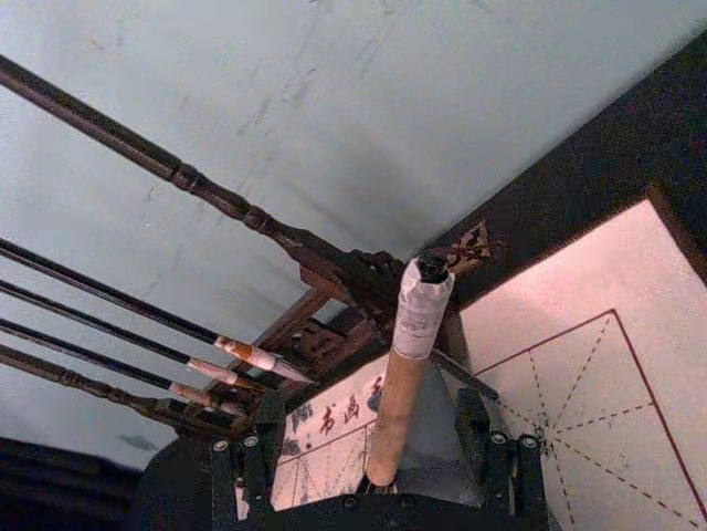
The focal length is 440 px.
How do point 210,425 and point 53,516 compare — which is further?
point 53,516

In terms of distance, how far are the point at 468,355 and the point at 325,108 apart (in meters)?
0.20

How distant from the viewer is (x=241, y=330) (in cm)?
52.2

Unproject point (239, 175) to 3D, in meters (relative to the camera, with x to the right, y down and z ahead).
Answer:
(-0.092, -0.074, 0.356)

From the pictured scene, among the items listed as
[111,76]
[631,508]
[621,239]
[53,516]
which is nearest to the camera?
[631,508]

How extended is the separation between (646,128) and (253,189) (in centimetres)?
28.0

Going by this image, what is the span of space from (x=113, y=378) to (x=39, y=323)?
0.14 m

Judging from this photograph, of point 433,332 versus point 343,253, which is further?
point 343,253

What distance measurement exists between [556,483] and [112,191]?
1.268ft

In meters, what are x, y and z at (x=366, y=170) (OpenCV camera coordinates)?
(0.012, -0.075, 0.346)

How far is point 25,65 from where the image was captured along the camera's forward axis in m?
0.30

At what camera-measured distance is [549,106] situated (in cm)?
29.7

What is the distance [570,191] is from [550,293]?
7.4 centimetres

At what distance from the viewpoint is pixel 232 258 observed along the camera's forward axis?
43.0cm

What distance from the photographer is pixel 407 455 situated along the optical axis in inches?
7.86

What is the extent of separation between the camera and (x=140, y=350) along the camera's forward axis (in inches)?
22.43

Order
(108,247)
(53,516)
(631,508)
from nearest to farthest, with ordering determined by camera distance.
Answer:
(631,508)
(108,247)
(53,516)

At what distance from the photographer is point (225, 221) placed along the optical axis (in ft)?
1.29

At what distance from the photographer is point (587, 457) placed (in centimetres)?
19.7

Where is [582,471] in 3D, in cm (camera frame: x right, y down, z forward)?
(10.5, 9.3, 19.5)

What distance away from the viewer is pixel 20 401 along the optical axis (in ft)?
2.33

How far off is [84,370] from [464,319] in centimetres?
56.9
